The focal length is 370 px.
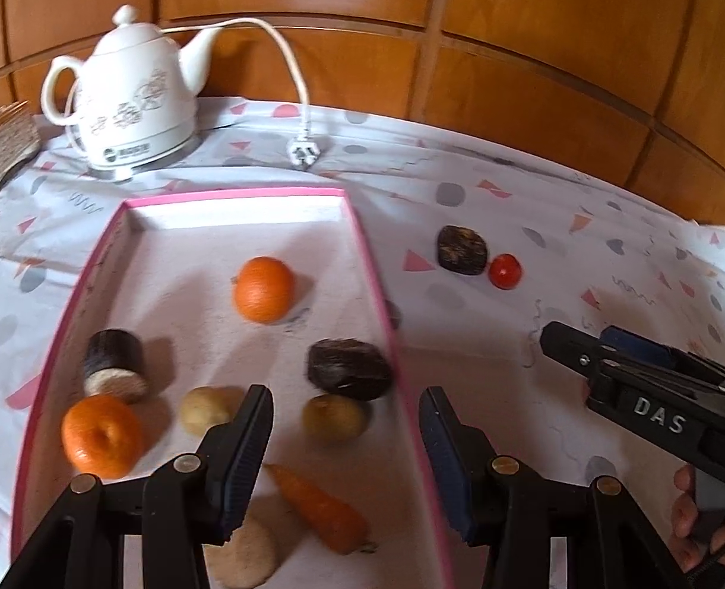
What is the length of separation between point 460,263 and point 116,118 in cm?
35.9

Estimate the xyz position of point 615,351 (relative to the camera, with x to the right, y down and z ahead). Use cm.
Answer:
(10.9, 2.4, 12.8)

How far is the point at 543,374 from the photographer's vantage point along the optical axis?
0.224 metres

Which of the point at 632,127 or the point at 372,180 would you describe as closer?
the point at 372,180

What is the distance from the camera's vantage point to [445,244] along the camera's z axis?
277 millimetres

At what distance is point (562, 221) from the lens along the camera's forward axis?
1.170 feet

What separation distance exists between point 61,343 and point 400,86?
0.458 metres

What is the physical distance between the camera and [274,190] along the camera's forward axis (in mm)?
270

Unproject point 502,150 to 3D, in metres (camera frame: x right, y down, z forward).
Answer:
(0.195, -0.198, 0.449)

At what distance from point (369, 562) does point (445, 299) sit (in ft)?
0.590

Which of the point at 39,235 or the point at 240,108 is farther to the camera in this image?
the point at 240,108

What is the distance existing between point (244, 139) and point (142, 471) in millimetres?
383

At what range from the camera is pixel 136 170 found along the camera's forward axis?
327 mm

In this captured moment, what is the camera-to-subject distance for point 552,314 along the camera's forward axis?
0.271 metres

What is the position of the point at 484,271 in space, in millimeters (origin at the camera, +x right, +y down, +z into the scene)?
(100, -19, 289)

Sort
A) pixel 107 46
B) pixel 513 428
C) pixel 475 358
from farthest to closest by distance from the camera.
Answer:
1. pixel 107 46
2. pixel 475 358
3. pixel 513 428

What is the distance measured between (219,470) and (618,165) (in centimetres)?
62.9

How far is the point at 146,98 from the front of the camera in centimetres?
28.1

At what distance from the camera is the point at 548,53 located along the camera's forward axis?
1.168 ft

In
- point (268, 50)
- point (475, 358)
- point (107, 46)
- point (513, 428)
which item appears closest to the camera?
point (513, 428)

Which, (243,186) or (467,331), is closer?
(467,331)

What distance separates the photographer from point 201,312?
21.1cm

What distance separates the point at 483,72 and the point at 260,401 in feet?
1.558
